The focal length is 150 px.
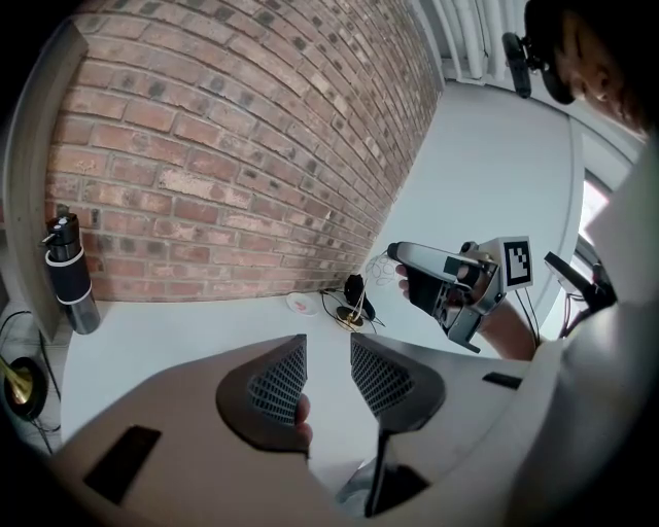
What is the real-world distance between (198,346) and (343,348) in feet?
1.543

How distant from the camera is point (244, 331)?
0.414 m

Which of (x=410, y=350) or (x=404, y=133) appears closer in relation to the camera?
(x=410, y=350)

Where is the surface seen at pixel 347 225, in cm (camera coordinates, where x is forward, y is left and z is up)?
(75.0, -9.4, 17.5)

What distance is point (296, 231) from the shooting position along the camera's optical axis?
0.556m

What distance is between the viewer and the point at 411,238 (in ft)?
3.002

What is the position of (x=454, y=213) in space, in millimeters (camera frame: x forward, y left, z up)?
(760, -755, 286)

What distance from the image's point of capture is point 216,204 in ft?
1.086

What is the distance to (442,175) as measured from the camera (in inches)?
31.19

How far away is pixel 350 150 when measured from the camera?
0.520m

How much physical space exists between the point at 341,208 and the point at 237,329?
60.3 centimetres

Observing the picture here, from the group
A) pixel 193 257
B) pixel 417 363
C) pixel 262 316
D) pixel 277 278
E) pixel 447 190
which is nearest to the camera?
pixel 417 363

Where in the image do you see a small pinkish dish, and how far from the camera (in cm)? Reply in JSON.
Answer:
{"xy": [301, 304], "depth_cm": 67.2}

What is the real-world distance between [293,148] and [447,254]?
0.461 metres

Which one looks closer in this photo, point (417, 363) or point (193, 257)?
point (417, 363)

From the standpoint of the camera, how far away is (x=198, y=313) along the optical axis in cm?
37.4

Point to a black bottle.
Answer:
(71, 283)

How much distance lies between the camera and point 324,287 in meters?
0.900

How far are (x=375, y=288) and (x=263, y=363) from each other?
1012mm
